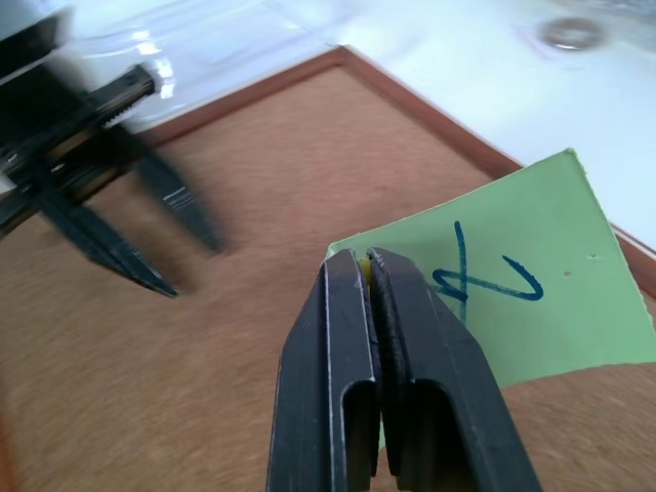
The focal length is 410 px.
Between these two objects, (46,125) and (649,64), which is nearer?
(46,125)

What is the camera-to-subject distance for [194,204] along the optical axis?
20.1 centimetres

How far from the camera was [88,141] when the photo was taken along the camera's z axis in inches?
7.24

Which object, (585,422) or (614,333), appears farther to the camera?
(585,422)

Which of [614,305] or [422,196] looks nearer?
[614,305]

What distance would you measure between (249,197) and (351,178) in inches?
2.40

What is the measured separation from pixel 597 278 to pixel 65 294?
22.2cm

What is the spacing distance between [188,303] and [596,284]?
0.542 feet

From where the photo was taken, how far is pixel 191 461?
15.4cm

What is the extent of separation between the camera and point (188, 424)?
0.16 meters

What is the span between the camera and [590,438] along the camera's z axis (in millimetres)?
151

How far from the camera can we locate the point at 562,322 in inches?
3.86

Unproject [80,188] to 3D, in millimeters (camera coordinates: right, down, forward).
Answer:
(-109, -25, 179)

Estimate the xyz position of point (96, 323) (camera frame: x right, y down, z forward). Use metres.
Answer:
(-0.108, 0.038, 0.191)

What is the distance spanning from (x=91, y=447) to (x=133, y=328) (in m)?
0.05

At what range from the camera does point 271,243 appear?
21.4 cm

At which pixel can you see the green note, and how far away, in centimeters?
[534, 278], 10.1 centimeters

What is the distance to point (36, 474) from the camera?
0.15 meters
